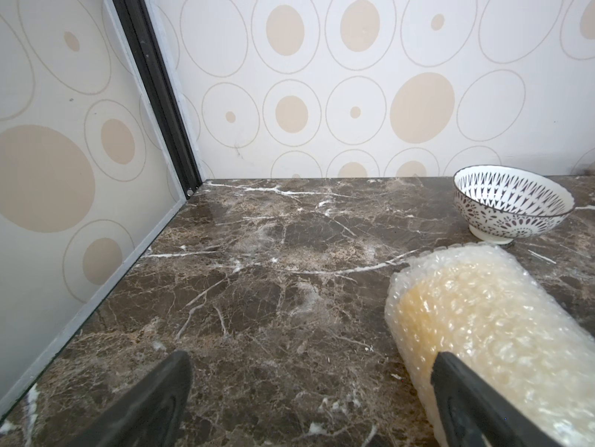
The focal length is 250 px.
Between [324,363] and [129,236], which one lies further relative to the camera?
[129,236]

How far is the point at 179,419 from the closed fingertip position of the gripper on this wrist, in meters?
0.049

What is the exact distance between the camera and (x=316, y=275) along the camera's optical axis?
27.3cm

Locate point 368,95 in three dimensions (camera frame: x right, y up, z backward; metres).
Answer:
(0.121, 0.200, -0.413)

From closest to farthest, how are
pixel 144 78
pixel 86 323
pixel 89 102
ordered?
1. pixel 86 323
2. pixel 89 102
3. pixel 144 78

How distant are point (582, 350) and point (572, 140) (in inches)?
19.24

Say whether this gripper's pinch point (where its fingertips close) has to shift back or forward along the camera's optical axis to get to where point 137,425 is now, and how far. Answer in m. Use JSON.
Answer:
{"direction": "back", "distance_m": 0.025}

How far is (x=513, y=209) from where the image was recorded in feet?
0.987

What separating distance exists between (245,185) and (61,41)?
0.267 metres

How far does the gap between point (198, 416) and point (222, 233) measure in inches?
8.04

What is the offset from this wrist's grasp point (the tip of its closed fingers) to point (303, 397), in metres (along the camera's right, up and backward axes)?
(-0.001, -0.069, -0.088)

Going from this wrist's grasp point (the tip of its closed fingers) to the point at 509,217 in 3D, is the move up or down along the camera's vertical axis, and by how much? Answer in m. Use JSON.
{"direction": "up", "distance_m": 0.056}

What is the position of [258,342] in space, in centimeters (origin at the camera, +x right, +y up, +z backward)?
(-3.3, -9.7, -22.0)

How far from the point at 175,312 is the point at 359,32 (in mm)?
425

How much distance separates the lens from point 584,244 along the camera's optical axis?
0.271 m

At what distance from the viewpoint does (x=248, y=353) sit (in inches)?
8.41

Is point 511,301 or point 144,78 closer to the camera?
point 511,301

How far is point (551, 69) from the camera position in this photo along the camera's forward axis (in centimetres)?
36.0

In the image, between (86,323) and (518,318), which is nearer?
(518,318)

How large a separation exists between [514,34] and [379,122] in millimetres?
213

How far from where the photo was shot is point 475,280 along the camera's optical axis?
13.7cm

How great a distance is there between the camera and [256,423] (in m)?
0.174

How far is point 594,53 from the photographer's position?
343 mm

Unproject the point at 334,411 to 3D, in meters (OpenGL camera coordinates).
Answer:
(0.027, -0.123, -0.174)

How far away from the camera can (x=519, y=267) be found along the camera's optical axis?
15.4cm

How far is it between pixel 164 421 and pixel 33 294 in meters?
0.295

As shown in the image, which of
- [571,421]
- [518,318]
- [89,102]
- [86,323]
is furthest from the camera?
[89,102]
